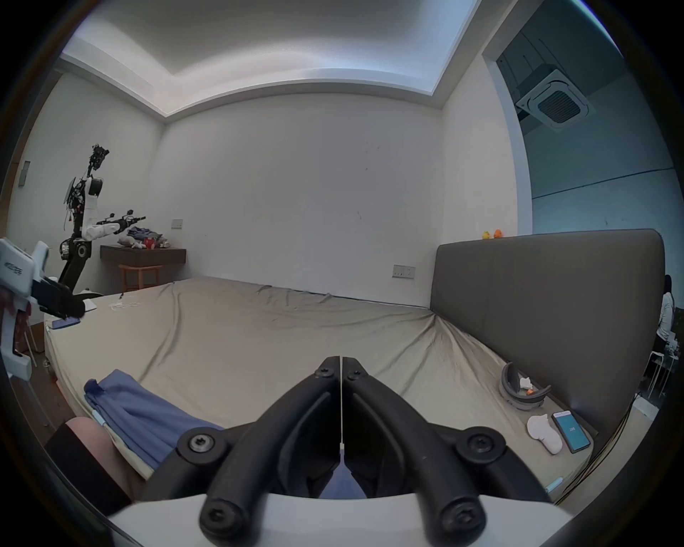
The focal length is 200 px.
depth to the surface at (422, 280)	5 feet
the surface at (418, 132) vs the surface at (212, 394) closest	the surface at (212, 394)
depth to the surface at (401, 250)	5 feet
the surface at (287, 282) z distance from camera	5 feet
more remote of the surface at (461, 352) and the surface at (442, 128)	the surface at (442, 128)
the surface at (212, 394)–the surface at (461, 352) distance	3 feet
